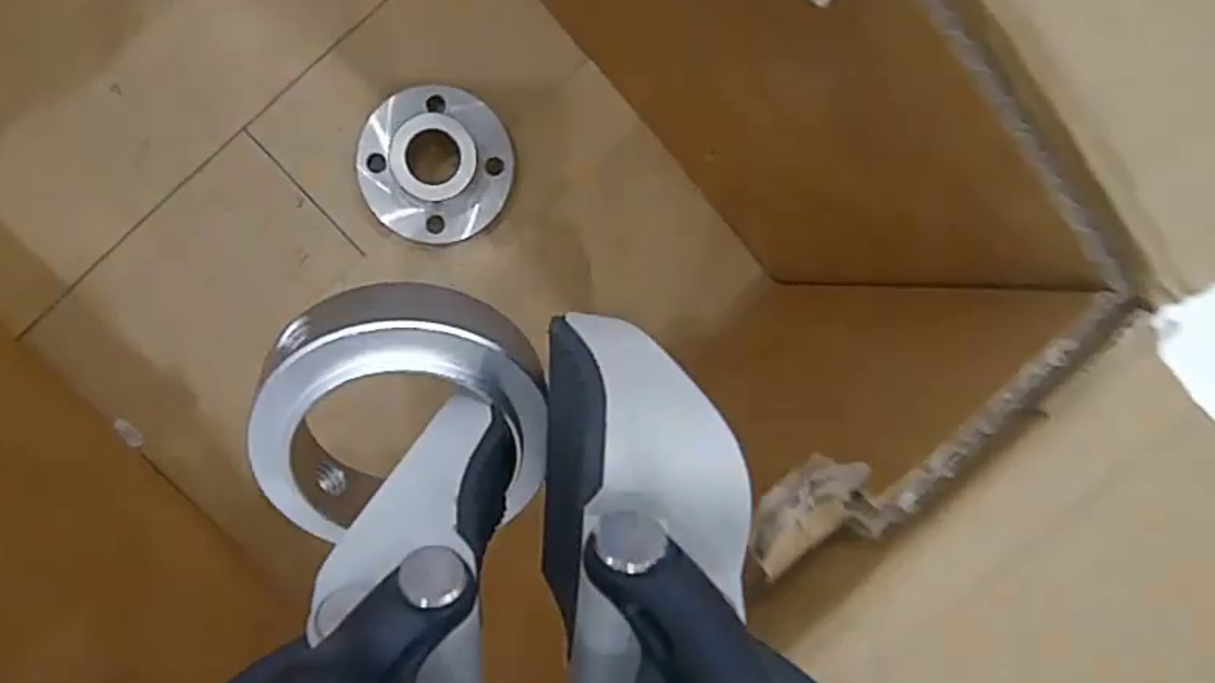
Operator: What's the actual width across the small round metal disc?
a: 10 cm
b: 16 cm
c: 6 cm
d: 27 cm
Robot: c
